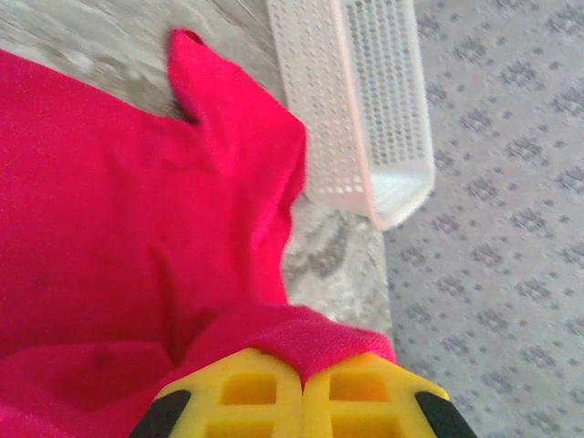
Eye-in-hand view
**Compare the depth of the spot at (506, 371) and the spot at (119, 228); which is closer to the camera?**
the spot at (119, 228)

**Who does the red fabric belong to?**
I can't tell who owns it.

**Distance, the spot at (119, 228) to the basket at (365, 100)? No need to be exact.**
440 millimeters

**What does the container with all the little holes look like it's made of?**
It looks like it's made of plastic.

**Less than 930 millimeters between the lens and the basket at (365, 100)? Reply YES or NO.**
YES

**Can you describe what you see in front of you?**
My yellow gripper fingers are at the bottom of the view, against a bright pinkish-red cloth spread over a grey, marble-patterned surface. A pale basket full of small holes sits near the top, and to the right is a light grey area with a repeating floral pattern.

**The spot at (26, 84) vs the spot at (104, 55): is the first one farther from the camera? Reply YES or NO.**
NO

